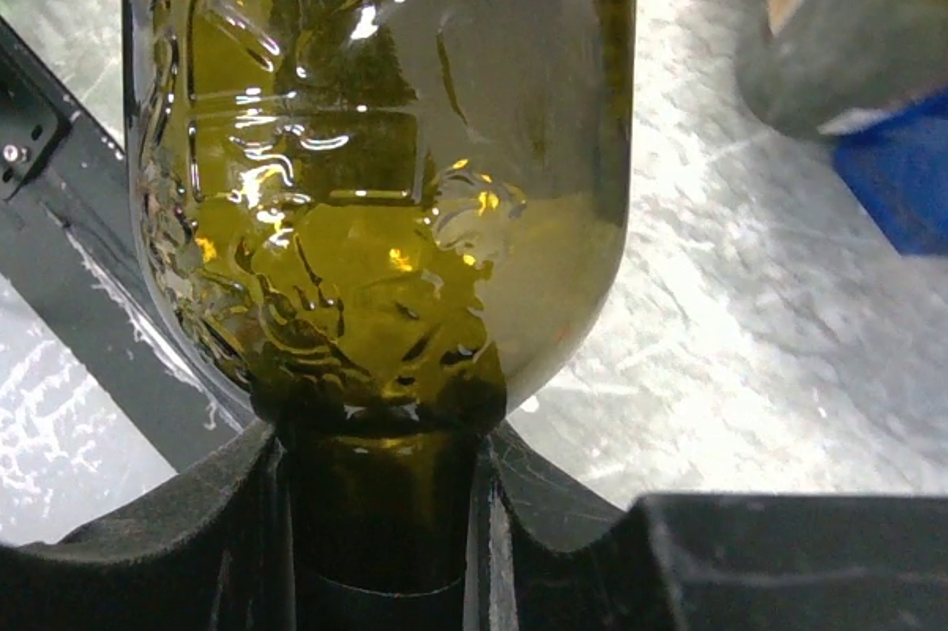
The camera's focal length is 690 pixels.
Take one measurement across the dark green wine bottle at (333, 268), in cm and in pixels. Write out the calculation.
True span: about 7.2 cm
Opposite edges: (147, 268), (615, 268)
Span in pixels = 615 - 147 = 468 px
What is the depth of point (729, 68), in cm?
32.0
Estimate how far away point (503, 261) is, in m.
0.096
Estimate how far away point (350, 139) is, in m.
0.088
